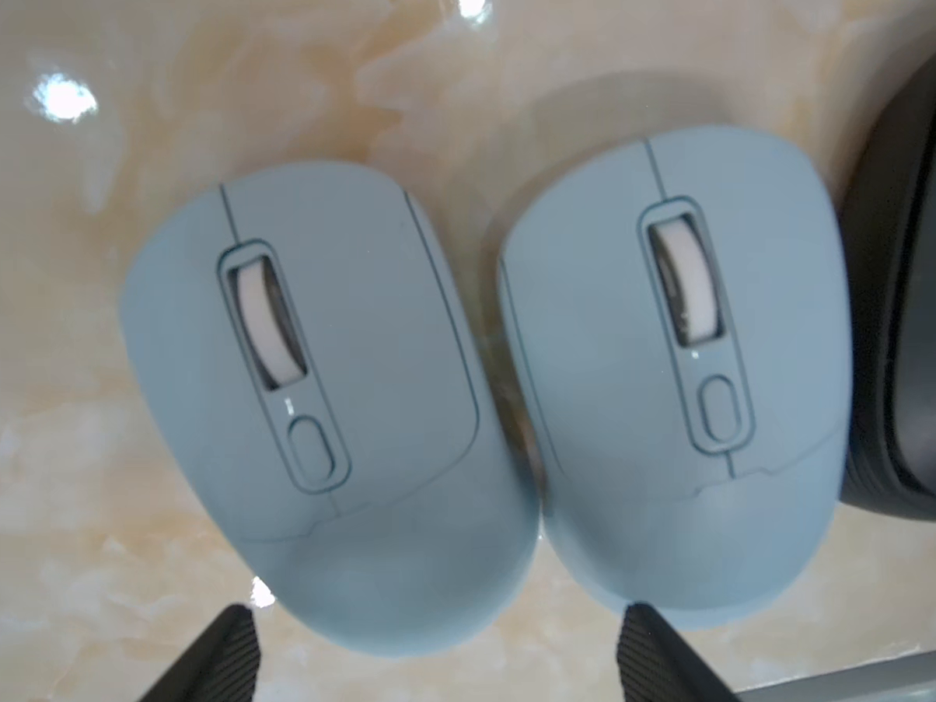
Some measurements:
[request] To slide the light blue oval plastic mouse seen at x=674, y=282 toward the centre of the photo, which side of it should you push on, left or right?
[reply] Right
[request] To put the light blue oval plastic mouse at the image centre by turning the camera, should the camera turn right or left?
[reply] Right
